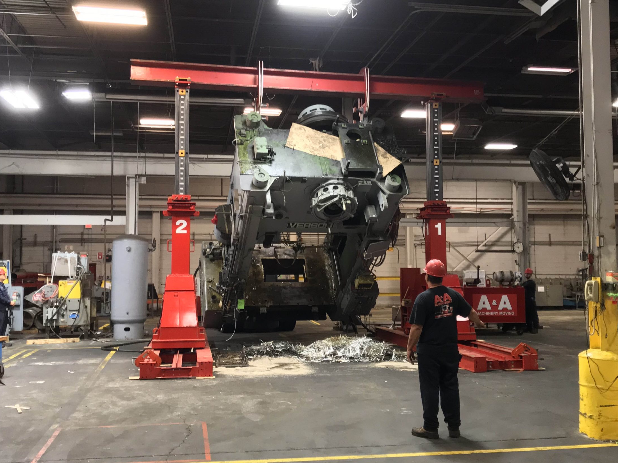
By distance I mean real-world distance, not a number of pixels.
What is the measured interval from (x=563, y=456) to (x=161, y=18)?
971 cm

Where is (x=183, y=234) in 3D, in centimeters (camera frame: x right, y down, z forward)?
(-202, 5, 824)

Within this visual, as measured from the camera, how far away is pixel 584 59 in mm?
5185

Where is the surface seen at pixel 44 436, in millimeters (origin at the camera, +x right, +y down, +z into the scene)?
(-2323, 1801, 4515)

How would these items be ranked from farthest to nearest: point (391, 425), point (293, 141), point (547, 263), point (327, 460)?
point (547, 263) > point (293, 141) > point (391, 425) > point (327, 460)

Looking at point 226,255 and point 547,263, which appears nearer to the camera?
point 226,255

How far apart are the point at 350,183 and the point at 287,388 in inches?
116

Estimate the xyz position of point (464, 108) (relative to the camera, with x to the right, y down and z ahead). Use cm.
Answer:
(450, -357, 1481)

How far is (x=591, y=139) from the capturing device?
16.4 ft

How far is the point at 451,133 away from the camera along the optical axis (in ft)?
48.1

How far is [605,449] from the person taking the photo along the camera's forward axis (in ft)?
13.6

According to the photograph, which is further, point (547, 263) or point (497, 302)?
point (547, 263)

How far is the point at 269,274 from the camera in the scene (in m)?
11.2

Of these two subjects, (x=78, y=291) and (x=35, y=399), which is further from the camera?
(x=78, y=291)

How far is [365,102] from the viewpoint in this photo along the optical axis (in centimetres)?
925

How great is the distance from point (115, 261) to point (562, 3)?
405 inches

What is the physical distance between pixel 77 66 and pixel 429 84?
8095 mm

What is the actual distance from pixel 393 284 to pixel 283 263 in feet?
37.9

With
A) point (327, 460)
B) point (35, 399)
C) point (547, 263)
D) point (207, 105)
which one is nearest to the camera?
point (327, 460)

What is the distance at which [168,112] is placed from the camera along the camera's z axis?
14761 mm

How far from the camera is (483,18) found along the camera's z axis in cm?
978

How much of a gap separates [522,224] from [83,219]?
16.7 m

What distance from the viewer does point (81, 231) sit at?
1984cm
